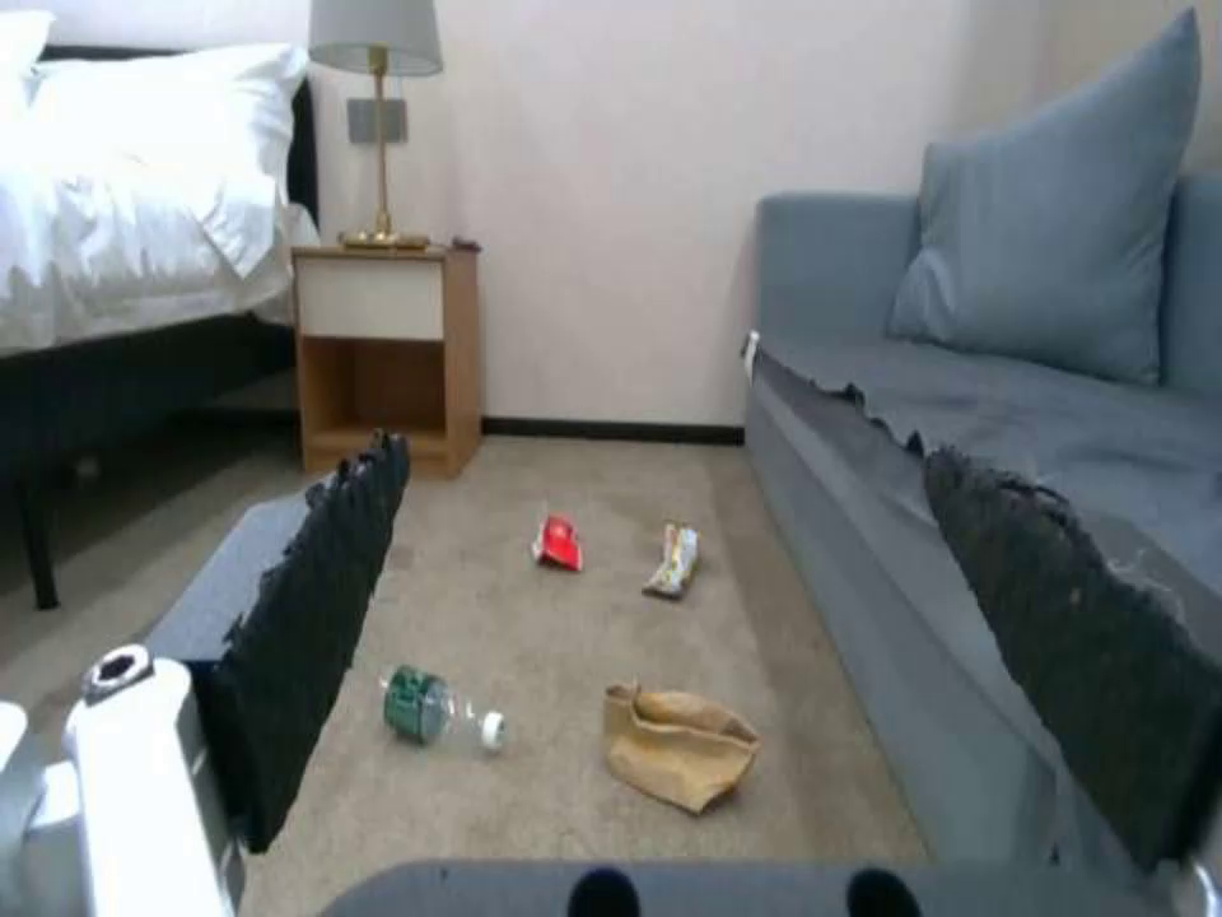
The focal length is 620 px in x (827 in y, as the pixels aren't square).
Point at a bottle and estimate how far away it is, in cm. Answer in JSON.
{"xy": [421, 708], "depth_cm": 77.7}
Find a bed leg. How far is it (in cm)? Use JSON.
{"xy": [32, 507], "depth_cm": 100.9}
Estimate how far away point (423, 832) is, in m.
0.680
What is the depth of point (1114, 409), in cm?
92.1
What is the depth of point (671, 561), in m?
1.228
